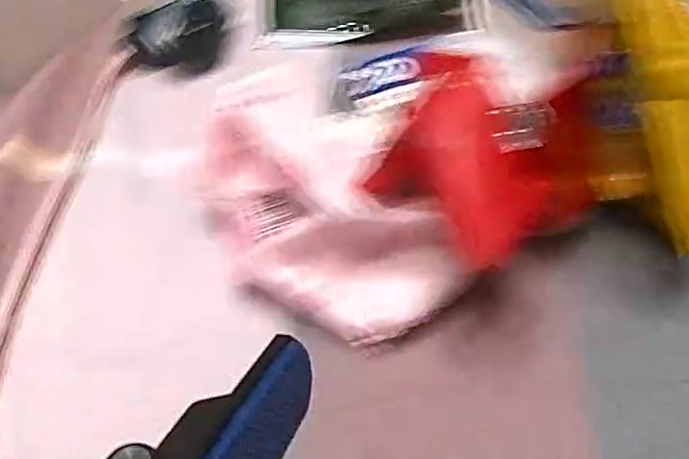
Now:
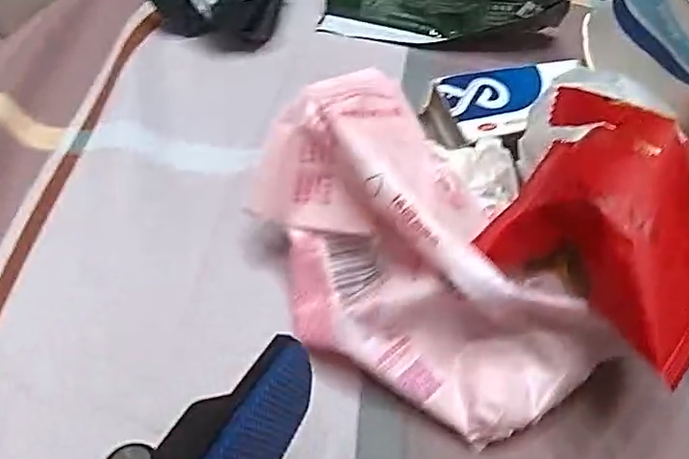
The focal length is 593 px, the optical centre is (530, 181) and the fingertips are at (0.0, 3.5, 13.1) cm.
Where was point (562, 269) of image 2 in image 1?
[431, 196]
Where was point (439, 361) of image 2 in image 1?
[340, 282]
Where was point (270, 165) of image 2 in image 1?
[202, 152]
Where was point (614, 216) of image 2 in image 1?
[447, 146]
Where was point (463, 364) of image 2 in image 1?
[359, 282]
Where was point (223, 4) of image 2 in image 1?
[168, 42]
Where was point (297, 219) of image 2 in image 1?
[224, 189]
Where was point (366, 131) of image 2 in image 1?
[265, 112]
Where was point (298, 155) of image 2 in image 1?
[219, 140]
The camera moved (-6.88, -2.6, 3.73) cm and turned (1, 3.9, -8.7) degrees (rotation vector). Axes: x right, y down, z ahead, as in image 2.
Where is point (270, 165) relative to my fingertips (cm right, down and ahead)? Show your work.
Same point in image 1: (202, 152)
Lens distortion: too large to triangulate
Depth by eye ~ 18.4 cm
Right of the camera ~ -8.7 cm
Down from the camera ~ -0.5 cm
Offset = (right, down, depth) - fingertips = (-8.7, -0.5, 18.4) - (0.0, 3.5, 13.1) = (-8.7, -4.0, 5.3) cm
Would closing now pinch that exact spot? no
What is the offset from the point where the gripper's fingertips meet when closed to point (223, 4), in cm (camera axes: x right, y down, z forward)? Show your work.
Same point in image 1: (168, 42)
Lens distortion: too large to triangulate
Depth by eye ~ 25.7 cm
Right of the camera ~ -15.3 cm
Down from the camera ~ -8.8 cm
Offset = (right, down, depth) - fingertips = (-15.3, -8.8, 25.7) - (0.0, 3.5, 13.1) = (-15.3, -12.3, 12.6) cm
Would closing now pinch that exact spot? no
